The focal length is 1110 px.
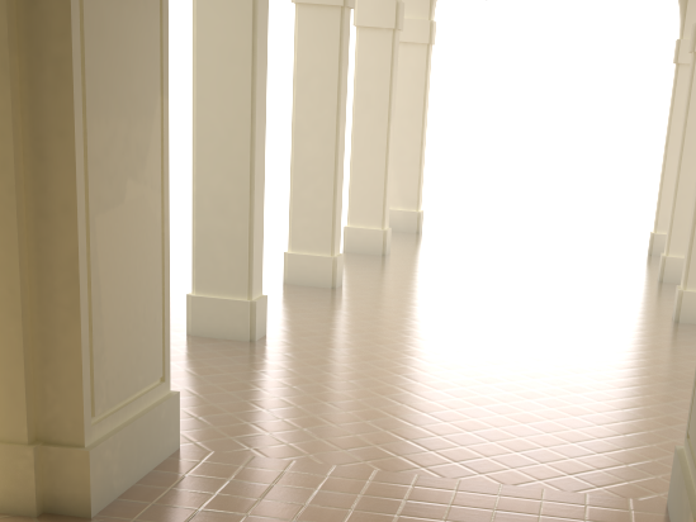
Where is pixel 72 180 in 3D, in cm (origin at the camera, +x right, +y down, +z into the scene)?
(-148, -41, 642)

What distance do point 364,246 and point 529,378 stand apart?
8.65m

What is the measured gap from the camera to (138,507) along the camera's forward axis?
22.4ft

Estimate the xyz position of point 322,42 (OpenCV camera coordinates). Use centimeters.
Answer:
(-29, -273, 1518)

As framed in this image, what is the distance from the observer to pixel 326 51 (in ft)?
49.8

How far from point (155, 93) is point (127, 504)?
260cm

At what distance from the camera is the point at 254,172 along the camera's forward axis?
11.6m

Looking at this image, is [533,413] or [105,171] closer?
[105,171]

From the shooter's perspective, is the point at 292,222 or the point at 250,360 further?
the point at 292,222

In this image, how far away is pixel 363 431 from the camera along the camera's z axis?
28.7 feet

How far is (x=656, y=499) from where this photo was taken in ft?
24.4

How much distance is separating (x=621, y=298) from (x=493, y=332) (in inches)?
156

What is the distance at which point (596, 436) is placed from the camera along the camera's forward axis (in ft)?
29.3

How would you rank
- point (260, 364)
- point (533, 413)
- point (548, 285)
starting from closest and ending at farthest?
point (533, 413) → point (260, 364) → point (548, 285)

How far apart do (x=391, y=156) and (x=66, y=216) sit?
1311 cm

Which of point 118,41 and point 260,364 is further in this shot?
point 260,364

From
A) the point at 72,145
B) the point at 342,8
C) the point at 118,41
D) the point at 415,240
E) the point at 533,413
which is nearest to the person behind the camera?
the point at 72,145

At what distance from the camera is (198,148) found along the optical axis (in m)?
11.7

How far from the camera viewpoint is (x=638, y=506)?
728 cm

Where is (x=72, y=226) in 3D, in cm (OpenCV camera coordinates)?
(-151, -17, 646)

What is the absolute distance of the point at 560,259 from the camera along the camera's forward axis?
67.0ft

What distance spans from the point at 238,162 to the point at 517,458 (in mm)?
4769

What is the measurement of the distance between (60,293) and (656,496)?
163 inches
